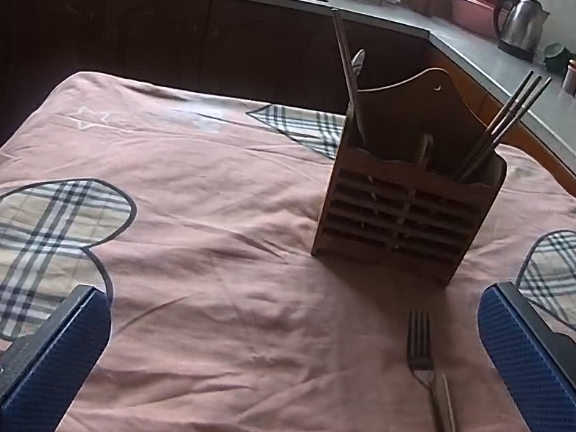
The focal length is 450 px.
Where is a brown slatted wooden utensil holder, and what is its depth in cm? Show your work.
Location: (394, 213)
Endpoints: (393, 267), (446, 71)
Size in pixels = √((446 − 393)² + (267 − 71)²) = 203 px
Real size ≈ 18.8 cm
Depth = focal length × real size / size in pixels = 450 × 18.8 / 203 = 41.7 cm
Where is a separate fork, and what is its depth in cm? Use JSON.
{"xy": [419, 319], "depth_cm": 36.3}
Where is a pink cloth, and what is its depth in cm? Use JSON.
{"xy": [252, 352], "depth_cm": 30.5}
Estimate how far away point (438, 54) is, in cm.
132.7
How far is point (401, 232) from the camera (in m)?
0.392
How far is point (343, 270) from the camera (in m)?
0.406
